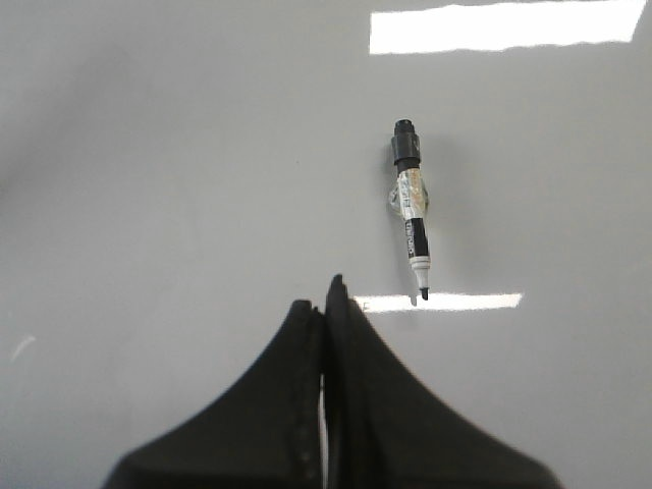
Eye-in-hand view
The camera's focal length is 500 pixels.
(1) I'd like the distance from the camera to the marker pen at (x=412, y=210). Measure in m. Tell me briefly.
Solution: 0.36 meters, roughly.
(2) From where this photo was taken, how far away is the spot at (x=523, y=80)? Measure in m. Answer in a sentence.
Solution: The camera is 0.42 meters from the spot at (x=523, y=80).
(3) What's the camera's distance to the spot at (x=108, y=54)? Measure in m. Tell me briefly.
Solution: 0.42 meters.
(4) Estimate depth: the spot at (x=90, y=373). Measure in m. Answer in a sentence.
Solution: The spot at (x=90, y=373) sits about 0.36 meters away.
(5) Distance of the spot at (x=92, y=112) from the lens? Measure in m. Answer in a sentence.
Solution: Its depth is about 0.41 meters.
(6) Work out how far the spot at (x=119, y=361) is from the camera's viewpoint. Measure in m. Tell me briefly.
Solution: Roughly 0.36 meters.
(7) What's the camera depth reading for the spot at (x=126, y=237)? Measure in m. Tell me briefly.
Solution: Roughly 0.38 meters from the viewpoint.
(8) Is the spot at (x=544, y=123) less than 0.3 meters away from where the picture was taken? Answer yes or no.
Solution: No.
